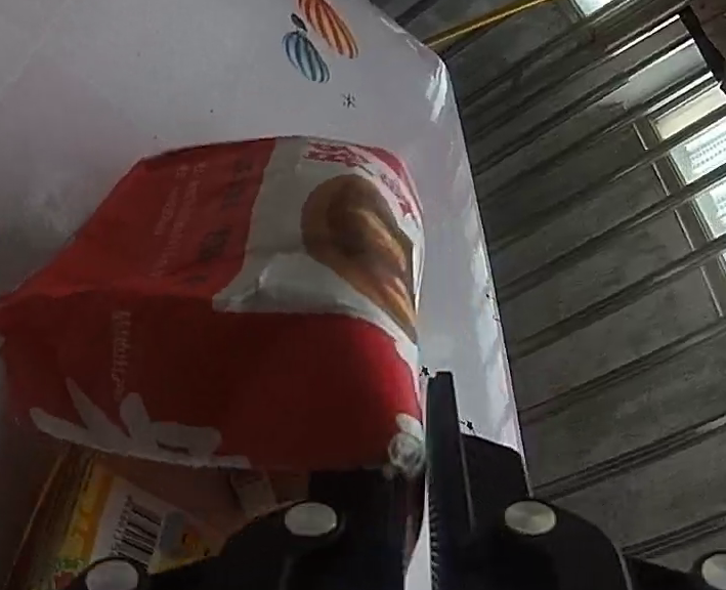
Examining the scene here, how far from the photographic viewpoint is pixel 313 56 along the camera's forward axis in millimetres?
372

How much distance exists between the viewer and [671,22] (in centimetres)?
127.3

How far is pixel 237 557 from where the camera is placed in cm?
7.6

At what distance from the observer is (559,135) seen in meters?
1.376

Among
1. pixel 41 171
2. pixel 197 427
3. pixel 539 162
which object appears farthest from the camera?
pixel 539 162

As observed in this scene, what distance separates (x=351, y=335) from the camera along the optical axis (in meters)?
0.098

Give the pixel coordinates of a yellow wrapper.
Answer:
(100, 531)

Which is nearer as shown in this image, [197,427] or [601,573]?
[601,573]

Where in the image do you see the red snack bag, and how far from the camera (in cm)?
(244, 315), 10.1 cm

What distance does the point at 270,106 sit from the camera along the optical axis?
30.6 cm

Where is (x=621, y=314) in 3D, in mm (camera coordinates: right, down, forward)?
(449, 40, 1037)

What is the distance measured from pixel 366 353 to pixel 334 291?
0.012 meters

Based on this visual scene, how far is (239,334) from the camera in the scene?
0.101m

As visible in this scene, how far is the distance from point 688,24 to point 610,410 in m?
0.631

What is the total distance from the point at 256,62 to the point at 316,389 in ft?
0.853

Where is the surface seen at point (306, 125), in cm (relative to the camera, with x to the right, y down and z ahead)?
(-3.1, -9.0, 32.7)

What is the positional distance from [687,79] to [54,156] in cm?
130.7

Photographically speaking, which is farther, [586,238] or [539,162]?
[539,162]

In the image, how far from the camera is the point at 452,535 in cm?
8.3
